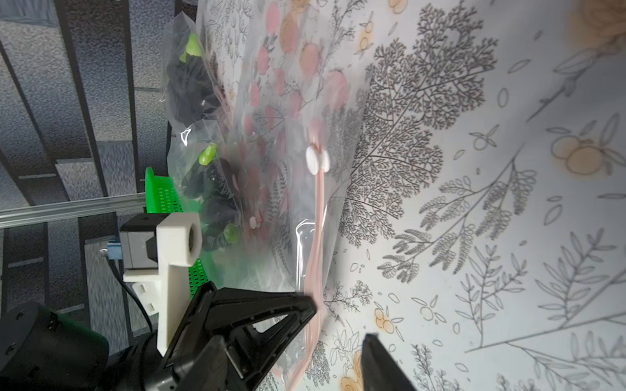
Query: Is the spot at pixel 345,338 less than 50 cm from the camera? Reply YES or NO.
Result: YES.
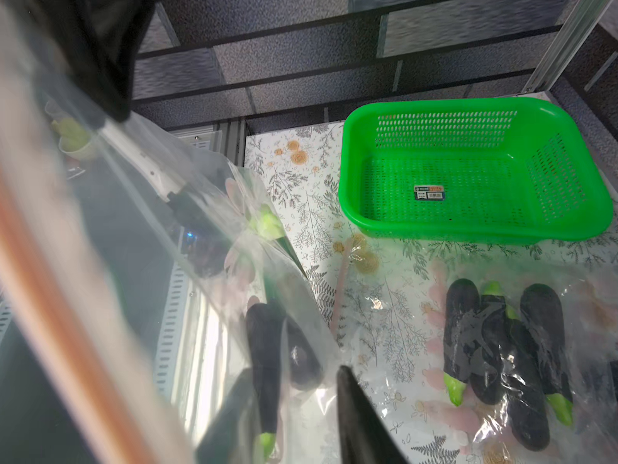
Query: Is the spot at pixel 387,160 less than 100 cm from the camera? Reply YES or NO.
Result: YES.
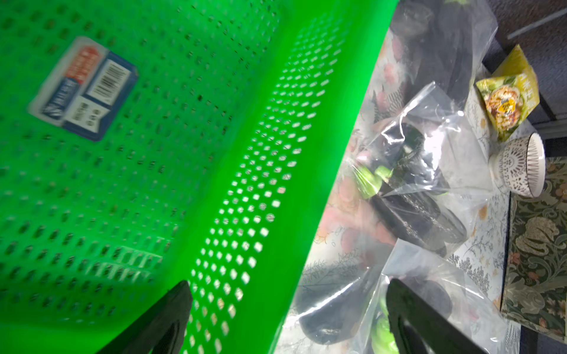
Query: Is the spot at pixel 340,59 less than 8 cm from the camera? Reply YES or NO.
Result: NO.
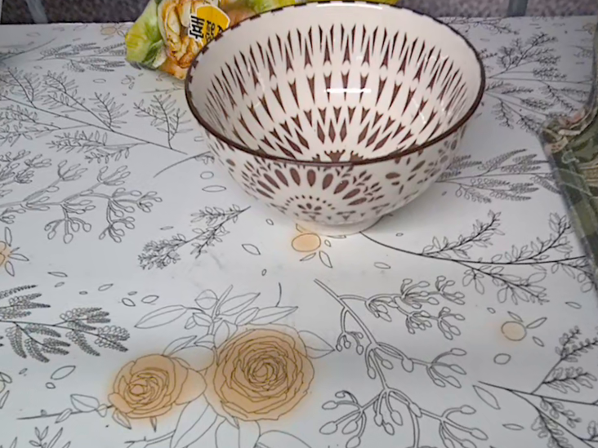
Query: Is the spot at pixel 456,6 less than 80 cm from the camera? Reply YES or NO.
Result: YES.
